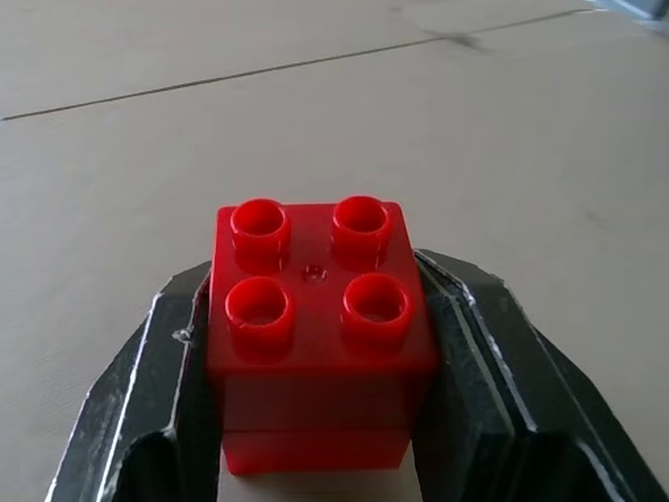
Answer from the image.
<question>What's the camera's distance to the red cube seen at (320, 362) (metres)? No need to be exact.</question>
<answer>0.07</answer>
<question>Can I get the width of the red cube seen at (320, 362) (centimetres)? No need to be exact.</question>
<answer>3</answer>
